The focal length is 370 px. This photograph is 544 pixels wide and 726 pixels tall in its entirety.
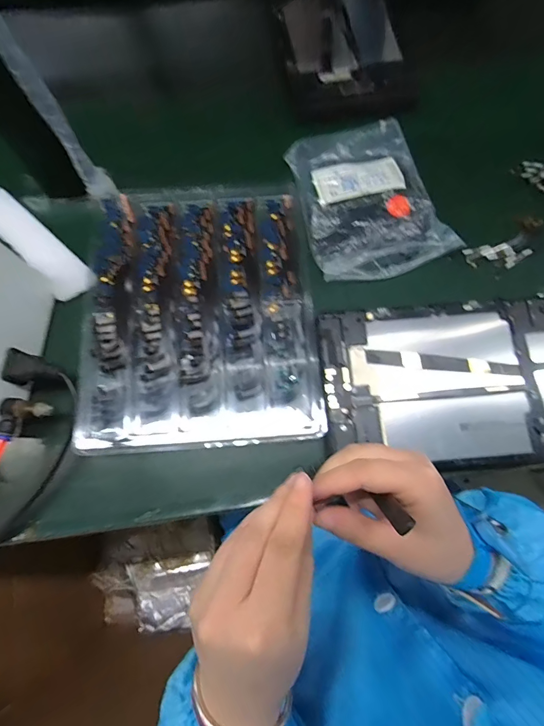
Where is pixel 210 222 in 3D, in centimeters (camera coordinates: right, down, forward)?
(-6.5, -14.9, 39.3)

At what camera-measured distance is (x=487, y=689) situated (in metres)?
0.208

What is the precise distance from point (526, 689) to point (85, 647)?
92.5 cm

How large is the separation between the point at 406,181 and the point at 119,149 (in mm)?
949

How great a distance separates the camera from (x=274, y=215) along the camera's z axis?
0.399 meters

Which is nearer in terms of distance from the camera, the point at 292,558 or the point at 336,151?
the point at 292,558

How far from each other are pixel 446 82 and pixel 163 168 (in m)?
0.782

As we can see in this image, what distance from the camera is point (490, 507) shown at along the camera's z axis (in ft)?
0.906

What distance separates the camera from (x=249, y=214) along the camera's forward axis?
0.395 meters

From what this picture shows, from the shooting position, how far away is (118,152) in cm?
105.3

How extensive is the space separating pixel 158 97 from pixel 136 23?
0.149 metres

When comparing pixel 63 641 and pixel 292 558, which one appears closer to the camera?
pixel 292 558

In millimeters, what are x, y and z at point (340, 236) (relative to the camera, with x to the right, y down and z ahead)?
(73, -134, 390)

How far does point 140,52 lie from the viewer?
0.903 metres

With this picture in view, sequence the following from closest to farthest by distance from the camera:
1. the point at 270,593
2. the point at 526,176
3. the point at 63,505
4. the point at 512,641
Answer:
1. the point at 270,593
2. the point at 512,641
3. the point at 63,505
4. the point at 526,176

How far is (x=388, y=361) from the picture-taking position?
34.0 centimetres

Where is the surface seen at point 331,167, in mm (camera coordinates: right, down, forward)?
(64, -207, 390)

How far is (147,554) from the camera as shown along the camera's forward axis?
807 millimetres

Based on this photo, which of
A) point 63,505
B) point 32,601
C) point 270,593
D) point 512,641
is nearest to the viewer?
point 270,593

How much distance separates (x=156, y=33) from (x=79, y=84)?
0.740 feet

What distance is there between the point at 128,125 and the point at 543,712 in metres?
1.279

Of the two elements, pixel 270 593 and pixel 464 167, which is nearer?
pixel 270 593

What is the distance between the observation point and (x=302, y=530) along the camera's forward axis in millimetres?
186
